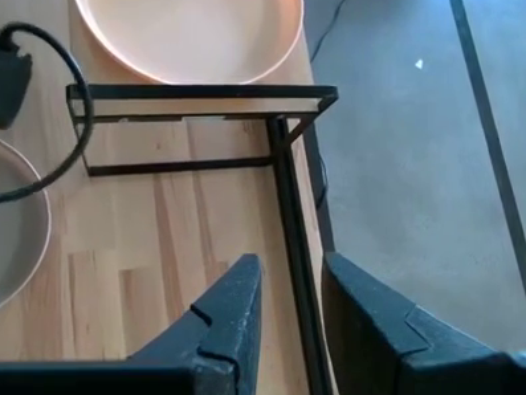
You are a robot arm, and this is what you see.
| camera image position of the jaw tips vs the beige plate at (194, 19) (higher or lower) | lower |
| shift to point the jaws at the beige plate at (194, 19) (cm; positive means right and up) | (-6.1, 7.0) |
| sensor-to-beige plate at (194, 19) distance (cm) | 35.8 |
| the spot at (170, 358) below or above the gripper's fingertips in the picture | below |
